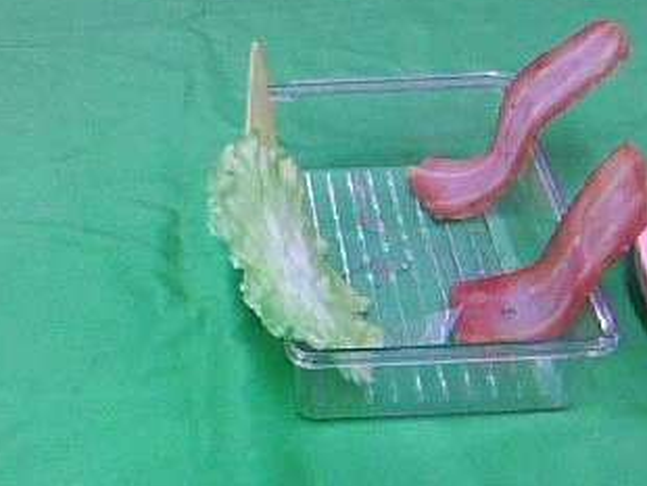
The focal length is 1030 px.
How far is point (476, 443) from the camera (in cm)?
44.0
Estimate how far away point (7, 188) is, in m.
0.56
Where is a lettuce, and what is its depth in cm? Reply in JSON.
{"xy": [293, 288], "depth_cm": 42.4}
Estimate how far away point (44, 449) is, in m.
0.44
